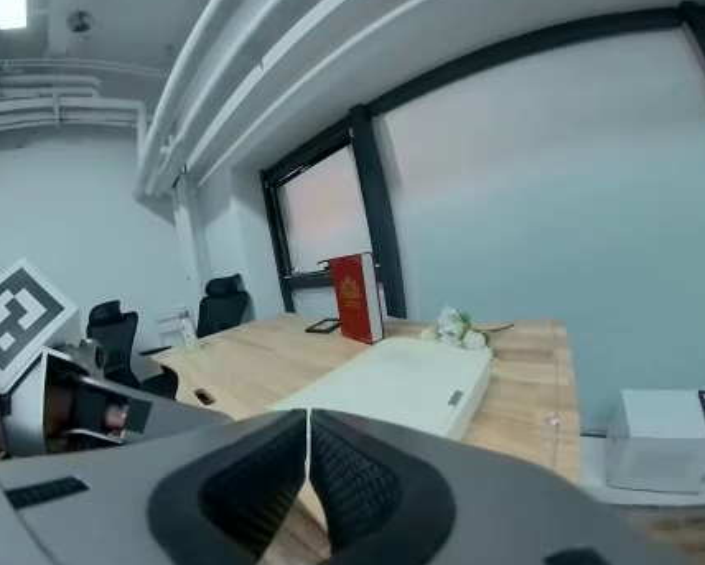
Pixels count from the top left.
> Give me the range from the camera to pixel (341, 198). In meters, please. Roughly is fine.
1.4 metres.
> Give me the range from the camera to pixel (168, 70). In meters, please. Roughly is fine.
1.5 metres.
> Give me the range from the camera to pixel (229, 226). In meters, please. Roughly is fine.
1.7 metres.
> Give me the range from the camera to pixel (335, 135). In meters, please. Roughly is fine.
1.3 metres.
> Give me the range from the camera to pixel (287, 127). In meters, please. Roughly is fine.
1.2 metres.
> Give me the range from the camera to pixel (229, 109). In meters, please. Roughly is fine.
1.2 metres.
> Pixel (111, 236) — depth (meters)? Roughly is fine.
1.6 metres.
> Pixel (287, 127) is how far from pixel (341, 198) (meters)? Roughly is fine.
0.5 metres.
